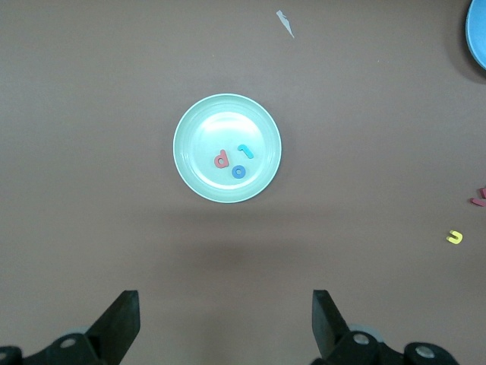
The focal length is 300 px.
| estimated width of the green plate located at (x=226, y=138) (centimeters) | 19.6 |
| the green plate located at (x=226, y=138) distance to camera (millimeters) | 551 |
